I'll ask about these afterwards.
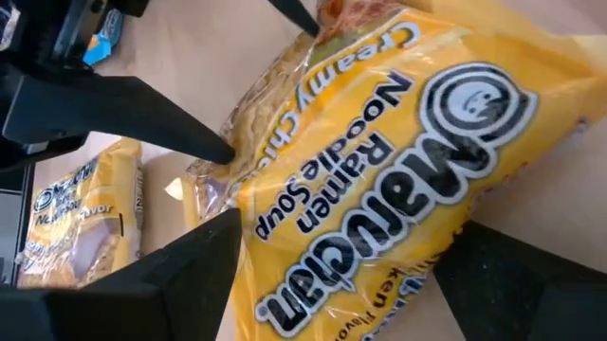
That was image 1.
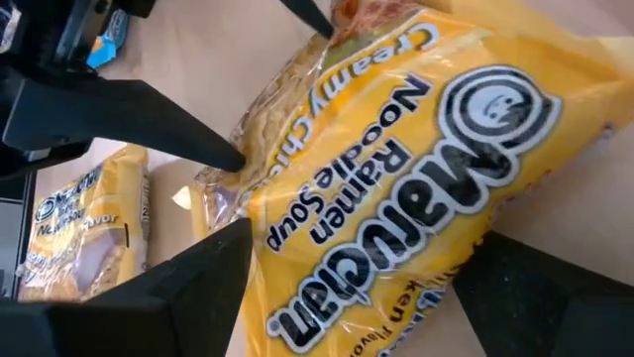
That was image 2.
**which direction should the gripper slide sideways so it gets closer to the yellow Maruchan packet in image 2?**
right

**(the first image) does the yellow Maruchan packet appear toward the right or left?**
right

